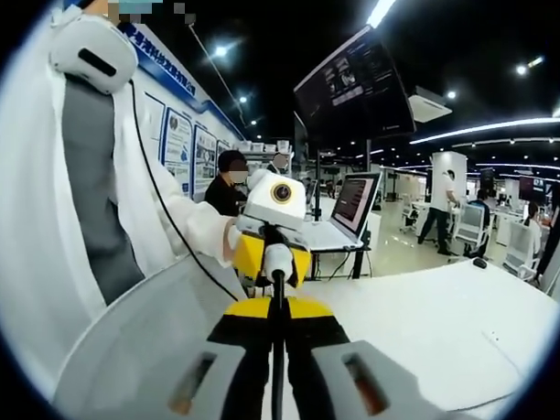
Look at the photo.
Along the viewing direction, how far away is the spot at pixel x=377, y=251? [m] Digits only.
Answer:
2.780
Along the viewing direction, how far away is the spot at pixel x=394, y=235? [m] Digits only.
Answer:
3.549
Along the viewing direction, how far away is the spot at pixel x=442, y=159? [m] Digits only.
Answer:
4.035
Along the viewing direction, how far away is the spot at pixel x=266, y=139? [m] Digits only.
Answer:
4.742
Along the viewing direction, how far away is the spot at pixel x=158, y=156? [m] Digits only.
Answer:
1.614
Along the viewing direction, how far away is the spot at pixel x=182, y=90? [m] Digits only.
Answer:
1.803
